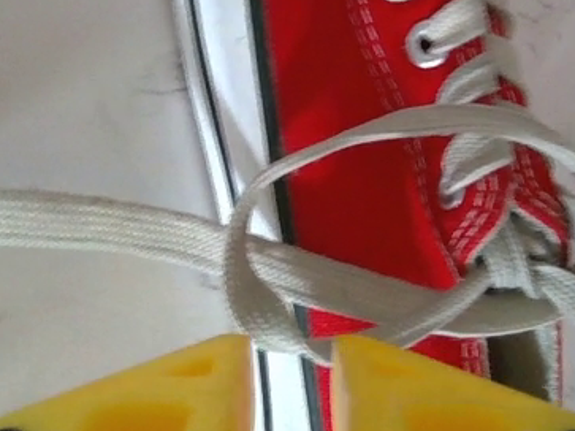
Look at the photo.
Q1. Ranking the spot at pixel (366,339) and the spot at pixel (57,389) by distance from the camera, which comes out farther?
A1. The spot at pixel (57,389)

Q2. Is the spot at pixel (16,62) less than 5 centimeters out from the lens? True or false?
A2. False

Q3. Is the gap between the camera and the spot at pixel (220,54) smaller than 20 centimeters? True or false?
A3. True

Q4. Along the viewing direction, how far away is the spot at pixel (2,143), in cm? Roughly is fine.
A4. 11 centimeters

Q5. I need to know if the spot at pixel (456,344) is closer than 30 centimeters to the camera. True or false?
A5. True

Q6. Compute the norm of the vector from the spot at pixel (2,143) to the spot at pixel (220,54). Report lengths in cm. Roughly is fine.
A6. 5 centimeters

